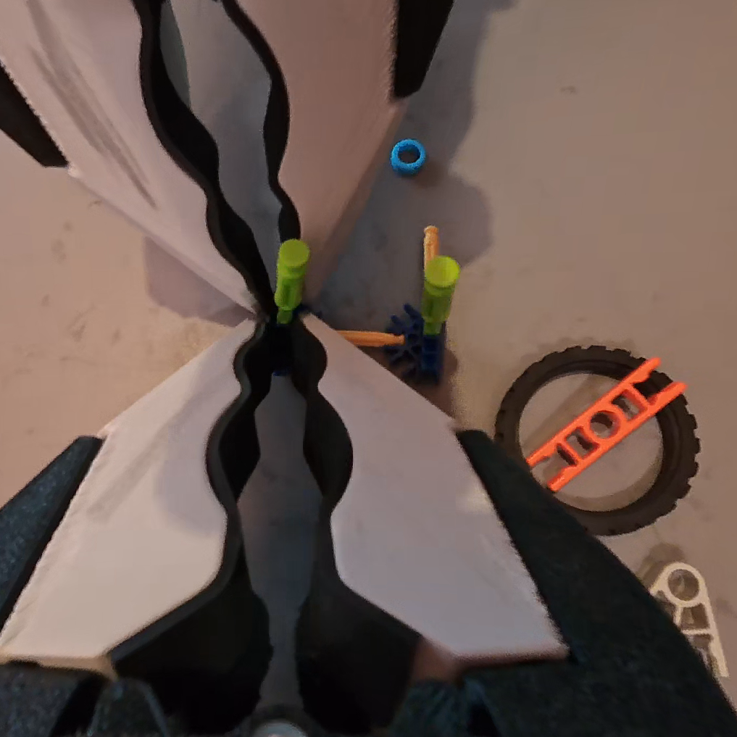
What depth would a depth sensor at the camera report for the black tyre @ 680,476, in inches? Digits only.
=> 5.6
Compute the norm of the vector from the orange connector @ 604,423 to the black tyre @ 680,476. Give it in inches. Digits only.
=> 0.8
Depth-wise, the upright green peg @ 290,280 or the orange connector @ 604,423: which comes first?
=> upright green peg
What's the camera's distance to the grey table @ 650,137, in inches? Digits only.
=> 6.9
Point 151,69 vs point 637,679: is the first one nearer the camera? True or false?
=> false
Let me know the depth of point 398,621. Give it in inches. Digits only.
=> 2.6
